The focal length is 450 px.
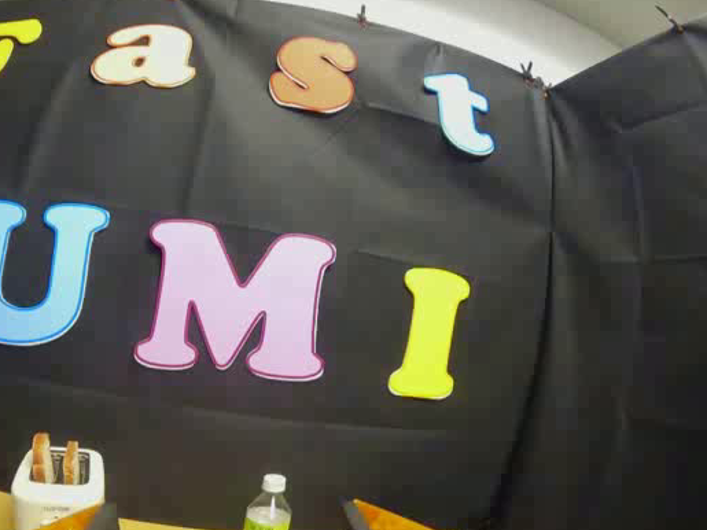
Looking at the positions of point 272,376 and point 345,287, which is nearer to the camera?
point 272,376

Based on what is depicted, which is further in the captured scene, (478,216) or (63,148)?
(478,216)

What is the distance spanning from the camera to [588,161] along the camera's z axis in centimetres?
105.8

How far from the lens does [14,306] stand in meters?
0.612

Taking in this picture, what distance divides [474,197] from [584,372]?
0.517 m

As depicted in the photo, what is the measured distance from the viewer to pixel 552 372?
978mm

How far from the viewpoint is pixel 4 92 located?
672 mm

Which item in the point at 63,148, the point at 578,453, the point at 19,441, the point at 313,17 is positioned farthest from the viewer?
the point at 313,17

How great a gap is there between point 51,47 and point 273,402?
3.283ft

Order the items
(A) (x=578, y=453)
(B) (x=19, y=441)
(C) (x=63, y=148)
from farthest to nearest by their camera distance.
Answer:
1. (A) (x=578, y=453)
2. (C) (x=63, y=148)
3. (B) (x=19, y=441)

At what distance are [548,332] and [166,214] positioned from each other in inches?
35.60

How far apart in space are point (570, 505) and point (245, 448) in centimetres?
74.8

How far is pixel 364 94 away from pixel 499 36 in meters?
0.696

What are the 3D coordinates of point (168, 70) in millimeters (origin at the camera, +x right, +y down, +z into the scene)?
(-354, -489, 815)

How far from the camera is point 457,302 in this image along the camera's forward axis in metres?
0.936

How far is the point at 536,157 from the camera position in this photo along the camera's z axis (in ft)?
3.704

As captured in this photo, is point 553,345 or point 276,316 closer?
point 276,316

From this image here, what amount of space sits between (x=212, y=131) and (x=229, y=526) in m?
0.872

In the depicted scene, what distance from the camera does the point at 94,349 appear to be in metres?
0.653

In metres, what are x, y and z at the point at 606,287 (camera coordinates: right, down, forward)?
(0.604, 0.034, 0.940)

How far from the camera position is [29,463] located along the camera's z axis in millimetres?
413

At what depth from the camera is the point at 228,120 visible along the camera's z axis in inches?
32.74

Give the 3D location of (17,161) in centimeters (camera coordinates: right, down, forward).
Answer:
(-61.1, -25.8, 66.0)
